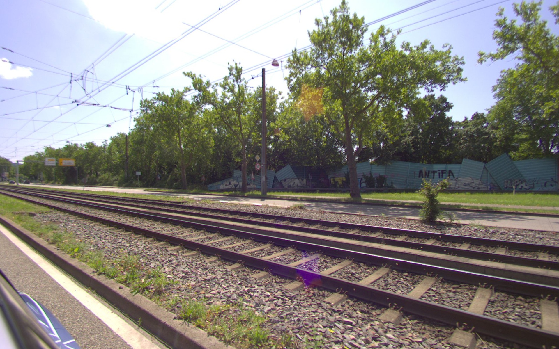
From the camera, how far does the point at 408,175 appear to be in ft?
136

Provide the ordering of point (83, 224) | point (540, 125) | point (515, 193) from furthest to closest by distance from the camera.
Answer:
point (540, 125) > point (515, 193) > point (83, 224)

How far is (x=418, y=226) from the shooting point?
891 centimetres

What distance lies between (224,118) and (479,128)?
36.0 m

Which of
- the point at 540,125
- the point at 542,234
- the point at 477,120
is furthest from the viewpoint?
the point at 477,120

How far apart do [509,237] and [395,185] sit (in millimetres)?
36584

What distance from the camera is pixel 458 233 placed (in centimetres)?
798

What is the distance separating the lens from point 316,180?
45.5 metres

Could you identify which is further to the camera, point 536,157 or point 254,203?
point 536,157

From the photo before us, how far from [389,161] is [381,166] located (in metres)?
1.41

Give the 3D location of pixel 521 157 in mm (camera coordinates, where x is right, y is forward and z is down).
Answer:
(36423, 42912, -2359)

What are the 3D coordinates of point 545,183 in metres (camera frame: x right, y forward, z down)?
(34.44, 37.03, 1.25)

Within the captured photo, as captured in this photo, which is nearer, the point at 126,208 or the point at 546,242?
the point at 546,242

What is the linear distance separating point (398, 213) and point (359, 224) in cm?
525

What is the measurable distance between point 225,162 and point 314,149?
17169 mm

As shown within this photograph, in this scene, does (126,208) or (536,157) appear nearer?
(126,208)

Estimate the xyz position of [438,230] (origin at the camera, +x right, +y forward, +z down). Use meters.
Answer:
(4.74, 8.47, 1.63)

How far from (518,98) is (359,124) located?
3209 cm

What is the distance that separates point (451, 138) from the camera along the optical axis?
43.4 metres

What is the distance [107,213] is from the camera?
13826 millimetres

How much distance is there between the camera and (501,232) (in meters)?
7.50

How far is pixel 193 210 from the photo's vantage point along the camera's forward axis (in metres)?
14.4

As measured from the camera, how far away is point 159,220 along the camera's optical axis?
1051 centimetres
